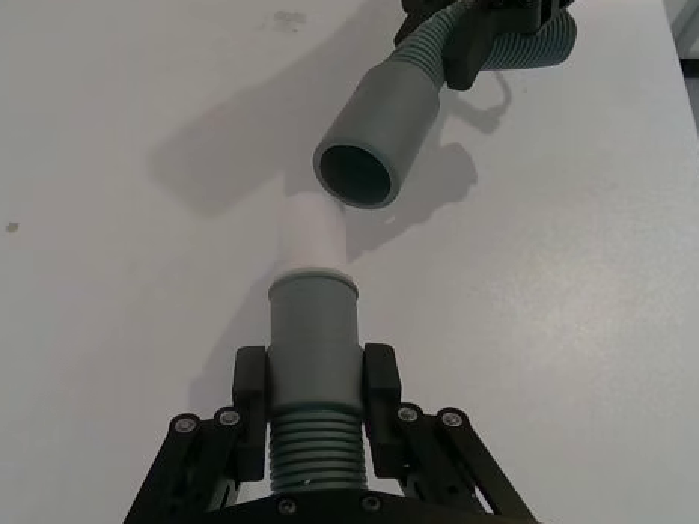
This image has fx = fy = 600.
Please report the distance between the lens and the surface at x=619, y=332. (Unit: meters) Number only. 0.260
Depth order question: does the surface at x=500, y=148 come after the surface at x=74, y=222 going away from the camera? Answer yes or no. yes
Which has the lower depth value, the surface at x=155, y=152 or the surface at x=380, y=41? surface at x=155, y=152
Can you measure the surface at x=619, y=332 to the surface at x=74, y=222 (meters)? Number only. 0.237
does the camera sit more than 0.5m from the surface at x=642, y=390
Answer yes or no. no
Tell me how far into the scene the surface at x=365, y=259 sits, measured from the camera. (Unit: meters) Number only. 0.260
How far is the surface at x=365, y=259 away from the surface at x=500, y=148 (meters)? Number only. 0.099
